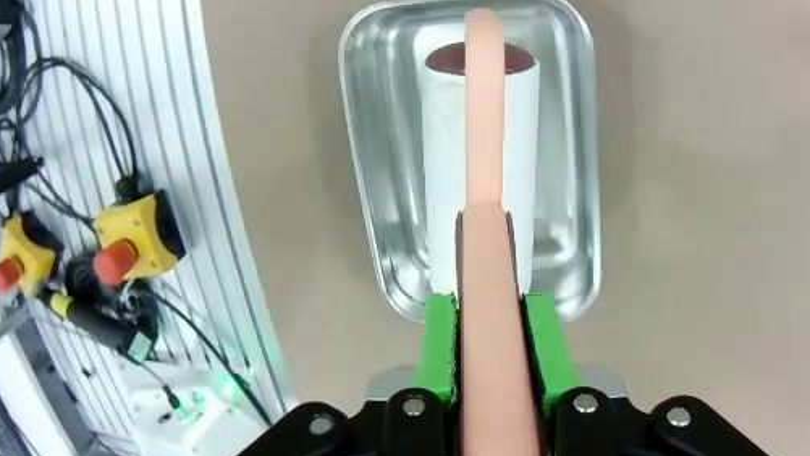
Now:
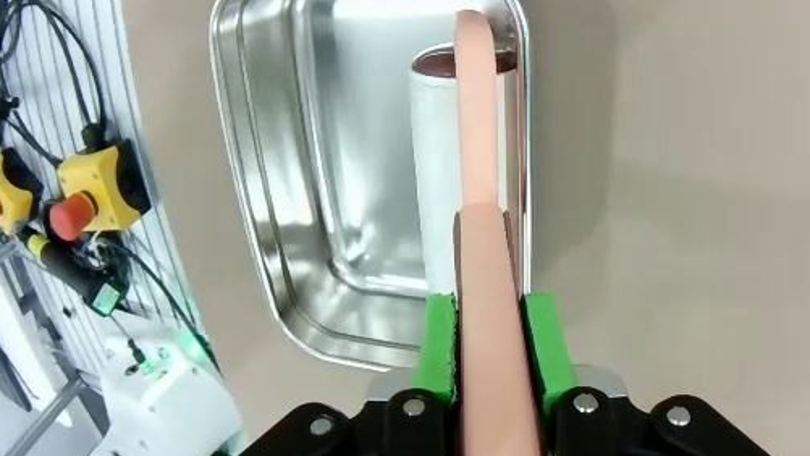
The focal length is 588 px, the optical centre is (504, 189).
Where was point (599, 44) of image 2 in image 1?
[621, 57]
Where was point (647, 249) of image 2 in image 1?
[667, 210]
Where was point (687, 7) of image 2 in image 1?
[681, 25]
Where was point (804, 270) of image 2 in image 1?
[784, 212]
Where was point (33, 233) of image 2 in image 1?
[53, 293]
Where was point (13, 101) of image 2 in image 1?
[39, 160]
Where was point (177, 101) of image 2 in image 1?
[264, 130]
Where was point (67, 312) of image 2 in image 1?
[86, 373]
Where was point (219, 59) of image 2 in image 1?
[345, 79]
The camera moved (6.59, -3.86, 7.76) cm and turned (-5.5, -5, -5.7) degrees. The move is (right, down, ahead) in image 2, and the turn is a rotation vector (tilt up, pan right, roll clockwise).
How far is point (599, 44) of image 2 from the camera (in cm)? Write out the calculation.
Match in image 1: (621, 57)
Lens distortion: small
Corrected for the turn = (621, 57) rotated by (5.5, 5, 5.7) degrees = (695, 8)
Parallax in x = 695 - 599 = 96 px
Pixels from centre = 695 - 504 = 191 px
Depth = (focal length × move right - pixels from centre × move ahead) / parallax = (588 × 6.59 - 191 × 7.76) / 96 = (3874.92 - 1482.16) / 96 = 2392.76 / 96 = 24.9 cm
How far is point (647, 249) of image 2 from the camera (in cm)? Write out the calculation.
Match in image 1: (667, 210)
Lens distortion: small
Corrected for the turn = (667, 210) rotated by (5.5, 5, 5.7) degrees = (724, 173)
Parallax in x = 724 - 647 = 77 px
Pixels from centre = 724 - 504 = 220 px
Depth = (focal length × move right - pixels from centre × move ahead) / parallax = (588 × 6.59 - 220 × 7.76) / 77 = (3874.92 - 1707.2) / 77 = 2167.72 / 77 = 28.2 cm
